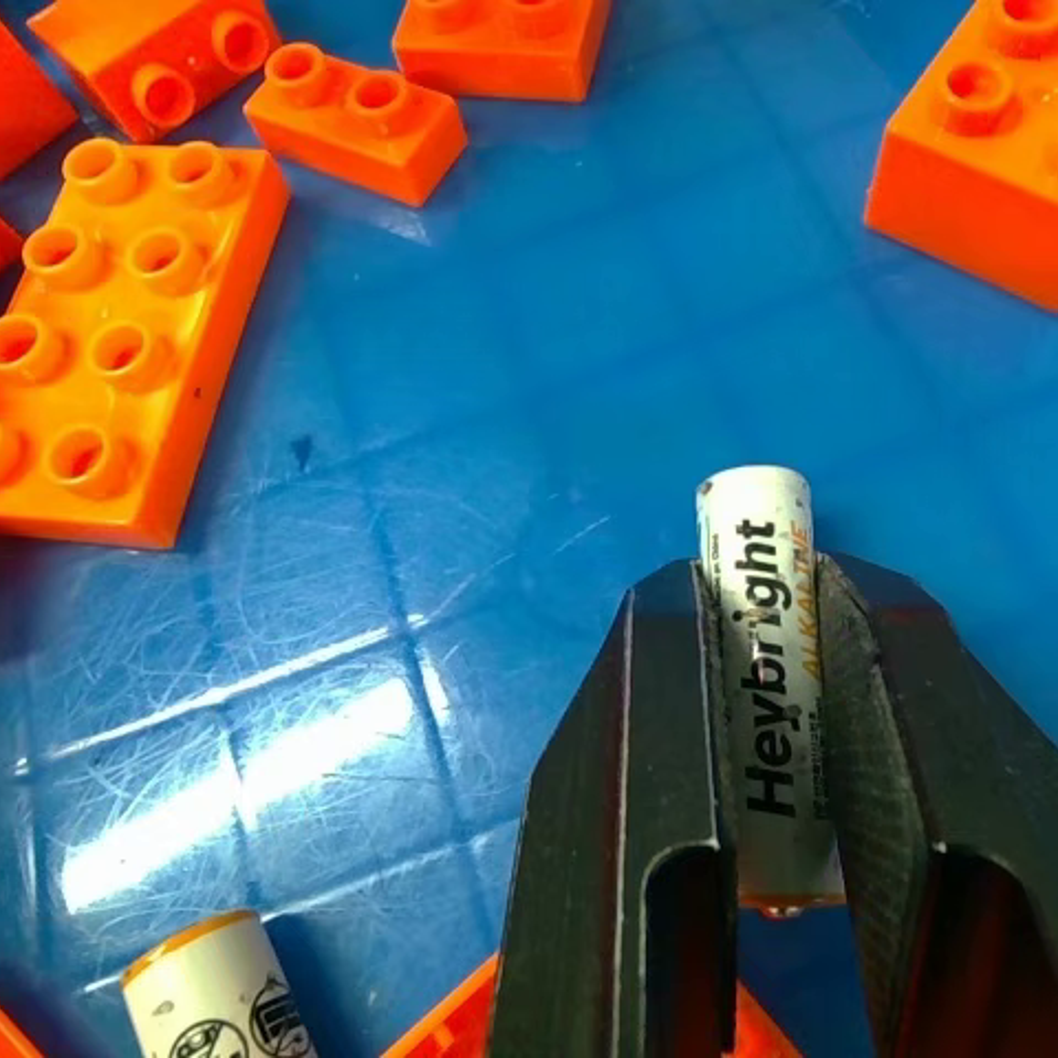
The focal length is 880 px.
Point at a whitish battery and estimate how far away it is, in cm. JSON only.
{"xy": [748, 512], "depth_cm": 10.0}
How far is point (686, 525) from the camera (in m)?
0.116
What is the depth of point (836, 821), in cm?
8.1
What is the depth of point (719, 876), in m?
0.061
